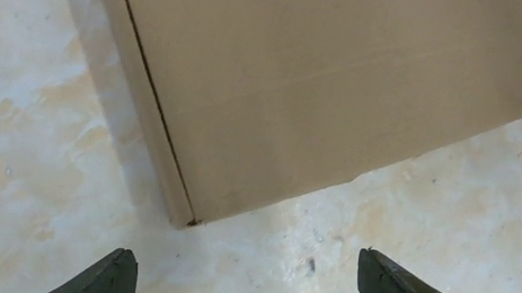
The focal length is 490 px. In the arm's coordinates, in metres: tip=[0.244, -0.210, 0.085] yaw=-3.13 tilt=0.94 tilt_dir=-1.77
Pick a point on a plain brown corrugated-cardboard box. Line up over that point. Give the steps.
Plain brown corrugated-cardboard box: at (332, 47)
Spot straight below the gripper: (202, 249)
Offset right in the picture ≈ 0.049 m
Offset up in the picture ≈ 0.085 m
Picture right, in the arm's axes = (cos(yaw), sin(yaw)) = (cos(-3.13), sin(-3.13)) = (-1.000, -0.012)
Picture up, in the arm's axes = (-sin(yaw), cos(yaw)) = (0.012, -1.000)
Move = offset right × picture right + offset up × picture up = 0.049 × (-1.000, -0.012) + 0.085 × (0.012, -1.000) = (-0.048, -0.086) m
Goal = tip + move = (0.244, -0.210) + (-0.048, -0.086) = (0.196, -0.296) m
Distance to move = √((-0.048)² + (-0.086)²) = 0.098 m
Already lined up (within 0.02 m)? 0.098 ≥ 0.02, so no
